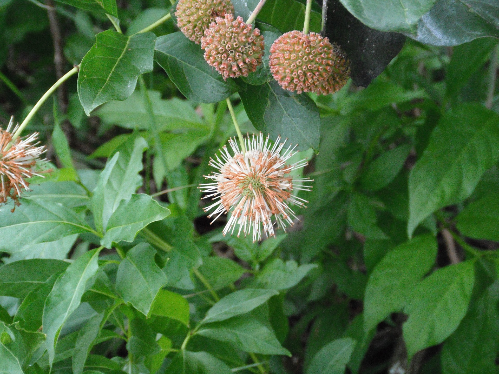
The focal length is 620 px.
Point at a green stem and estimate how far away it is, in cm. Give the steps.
Position in the image: (43, 100)
Edges: (11, 140), (78, 65)
Size in the image = √((78 - 11)² + (140 - 65)²) = 101 px
Physical size ≈ 3.0 cm
Depth = focal length × physical size / size in the image = 620 × 3.0 / 101 = 18.4 cm
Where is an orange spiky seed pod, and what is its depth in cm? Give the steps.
Position in the image: (308, 64)
Edges: (271, 52), (349, 75)
Size in the image = √((349 - 271)² + (75 - 52)²) = 81 px
Physical size ≈ 2.4 cm
Depth = focal length × physical size / size in the image = 620 × 2.4 / 81 = 18.4 cm
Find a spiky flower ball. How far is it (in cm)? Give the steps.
Position in the image: (255, 186)
Edges: (223, 234), (285, 141)
Size in the image = √((285 - 223)² + (234 - 141)²) = 112 px
Physical size ≈ 3.6 cm
Depth = focal length × physical size / size in the image = 620 × 3.6 / 112 = 19.9 cm
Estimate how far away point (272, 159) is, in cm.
19.7
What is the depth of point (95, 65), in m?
0.176
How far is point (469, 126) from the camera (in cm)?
25.8
